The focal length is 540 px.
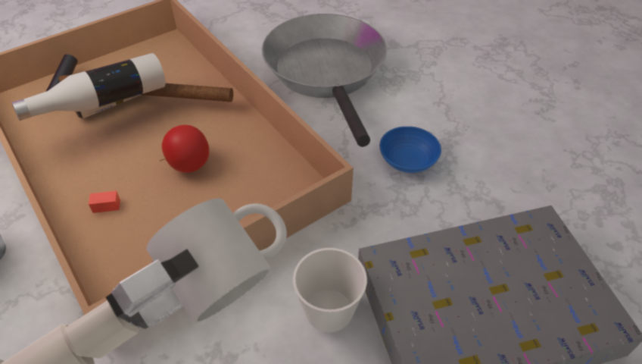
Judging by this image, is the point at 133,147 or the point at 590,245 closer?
the point at 590,245

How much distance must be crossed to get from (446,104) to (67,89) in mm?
645

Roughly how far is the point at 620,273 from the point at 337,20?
700 millimetres

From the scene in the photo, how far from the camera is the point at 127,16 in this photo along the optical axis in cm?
107.6

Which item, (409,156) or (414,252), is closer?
(414,252)

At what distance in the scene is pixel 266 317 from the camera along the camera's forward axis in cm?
71.5

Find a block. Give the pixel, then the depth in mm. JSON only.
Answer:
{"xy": [104, 202], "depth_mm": 814}

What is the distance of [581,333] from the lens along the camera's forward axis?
0.643 metres

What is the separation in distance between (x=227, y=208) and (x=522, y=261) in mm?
407

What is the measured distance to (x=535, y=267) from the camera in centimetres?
70.4

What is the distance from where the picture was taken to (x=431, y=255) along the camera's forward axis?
717 millimetres

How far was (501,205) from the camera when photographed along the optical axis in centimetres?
84.1

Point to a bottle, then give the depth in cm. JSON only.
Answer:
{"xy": [96, 87], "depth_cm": 86.4}

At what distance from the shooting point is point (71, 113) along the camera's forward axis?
980 mm

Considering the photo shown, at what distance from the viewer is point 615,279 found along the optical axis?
0.752 m

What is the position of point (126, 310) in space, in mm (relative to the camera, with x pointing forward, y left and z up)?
(435, 156, -103)

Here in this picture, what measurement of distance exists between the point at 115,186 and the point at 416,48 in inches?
25.42

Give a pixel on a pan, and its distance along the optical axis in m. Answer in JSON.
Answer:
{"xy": [326, 60], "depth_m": 1.083}

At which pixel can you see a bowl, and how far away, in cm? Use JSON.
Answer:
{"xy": [409, 149], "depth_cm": 91.7}

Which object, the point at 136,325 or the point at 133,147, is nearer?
the point at 136,325

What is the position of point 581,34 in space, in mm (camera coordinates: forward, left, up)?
(1150, -552, 312)
